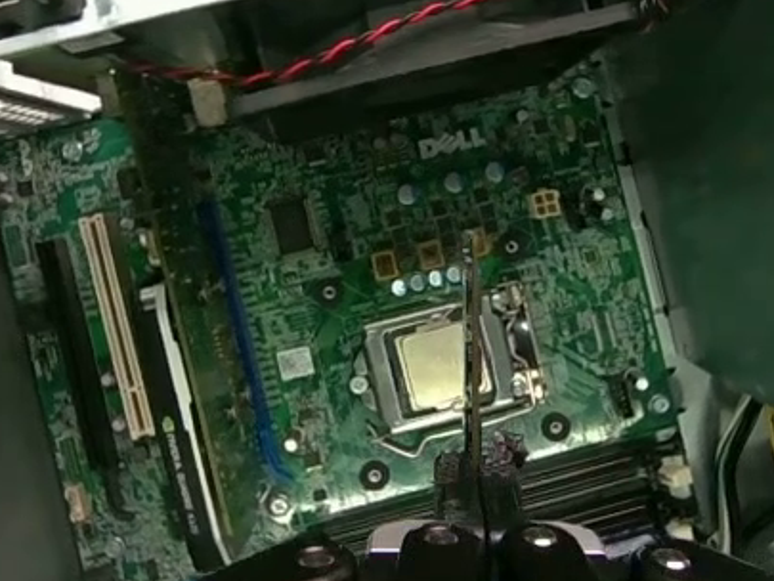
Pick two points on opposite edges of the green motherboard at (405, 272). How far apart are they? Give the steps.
Physical size ≈ 24.1 cm
Edges: (35, 363), (627, 218)
Size in the image = √((627 − 35)² + (363 − 218)²) = 609 px
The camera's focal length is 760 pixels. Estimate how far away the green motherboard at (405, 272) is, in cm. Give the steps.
Distance from the camera = focal length × physical size ÷ size in the image = 760 × 24.1 ÷ 609 = 30.1 cm
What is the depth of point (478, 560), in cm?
10.5
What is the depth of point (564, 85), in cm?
30.8
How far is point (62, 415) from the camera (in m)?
0.292
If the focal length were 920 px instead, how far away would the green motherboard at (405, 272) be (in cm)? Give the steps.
Distance from the camera = focal length × physical size ÷ size in the image = 920 × 24.1 ÷ 609 = 36.4 cm
